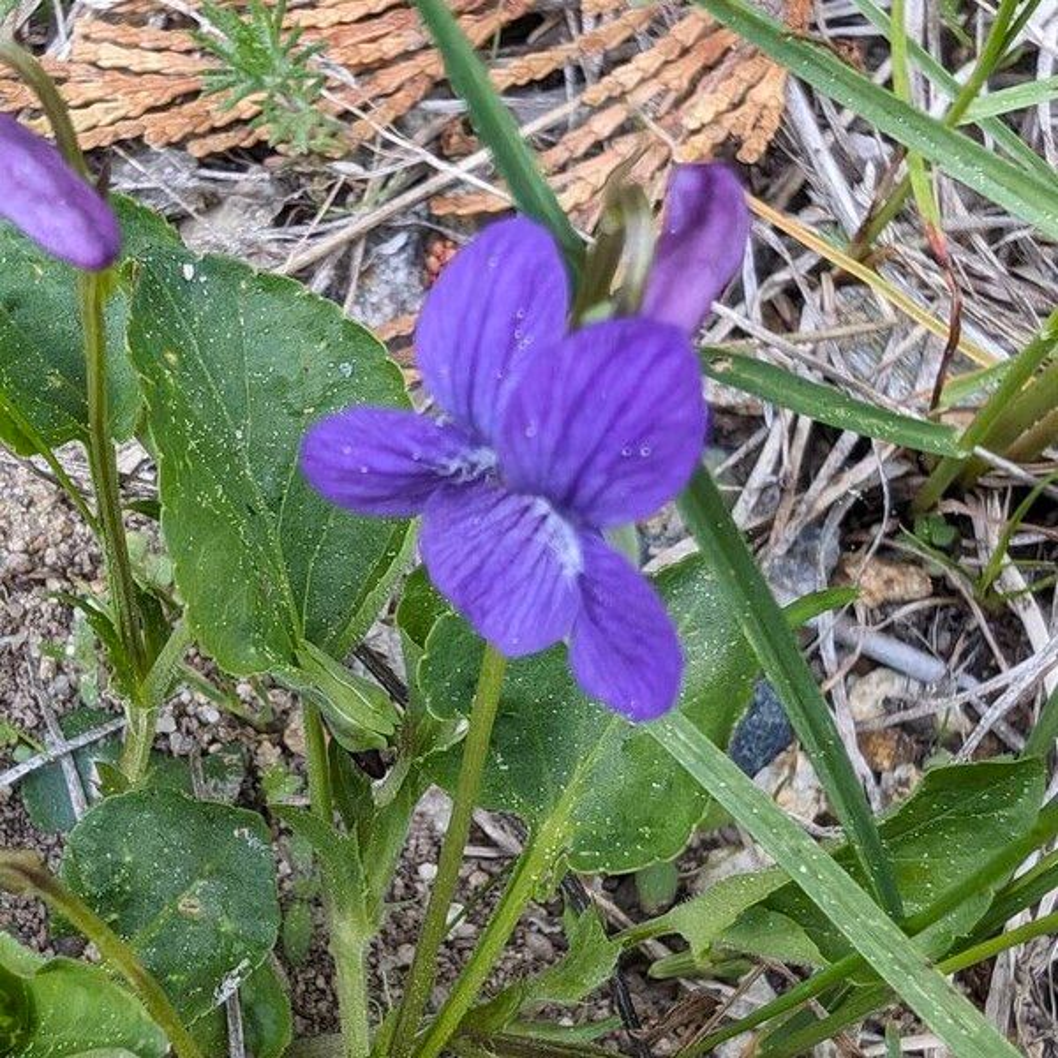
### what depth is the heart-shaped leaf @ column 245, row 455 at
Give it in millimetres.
140 millimetres

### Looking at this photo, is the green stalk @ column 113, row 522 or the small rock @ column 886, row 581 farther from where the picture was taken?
the small rock

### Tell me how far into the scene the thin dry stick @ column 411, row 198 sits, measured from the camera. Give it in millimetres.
180 millimetres

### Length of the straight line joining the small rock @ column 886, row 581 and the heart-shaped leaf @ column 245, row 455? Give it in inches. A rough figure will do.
2 inches

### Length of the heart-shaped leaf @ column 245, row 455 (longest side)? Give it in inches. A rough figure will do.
1 inch

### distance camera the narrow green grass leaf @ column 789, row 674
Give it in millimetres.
119 millimetres

